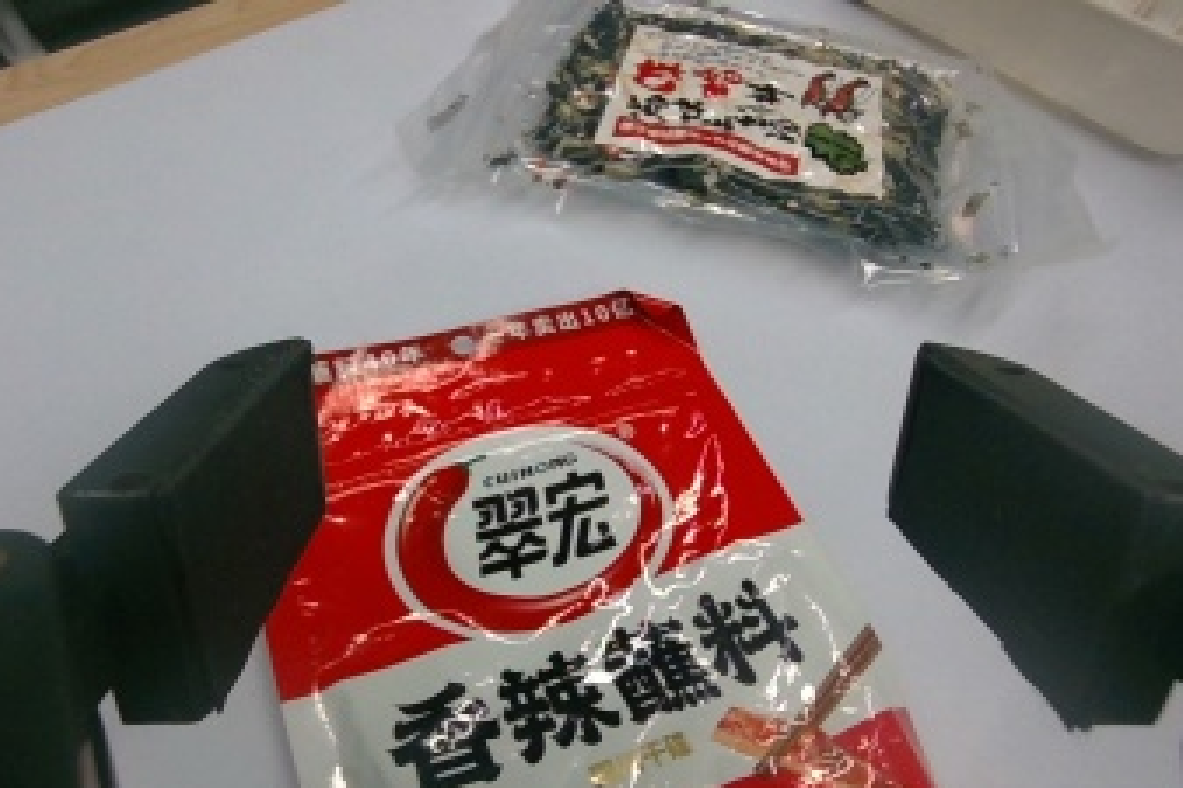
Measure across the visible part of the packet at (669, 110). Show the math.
Real size ≈ 24.7 cm
Edge pixels: (467, 61), (1014, 195)
Size in pixels = sqrt((1014 - 467)^2 + (195 - 61)^2) = 563 px
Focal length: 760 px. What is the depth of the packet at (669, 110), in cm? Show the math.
Distance from the camera = focal length * real size / size in pixels = 760 * 24.7 / 563 = 33.3 cm
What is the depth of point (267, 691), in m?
0.194
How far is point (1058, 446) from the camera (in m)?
0.068
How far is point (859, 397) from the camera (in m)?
0.265
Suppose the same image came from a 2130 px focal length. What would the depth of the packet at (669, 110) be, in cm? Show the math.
Distance from the camera = focal length * real size / size in pixels = 2130 * 24.7 / 563 = 93.4 cm
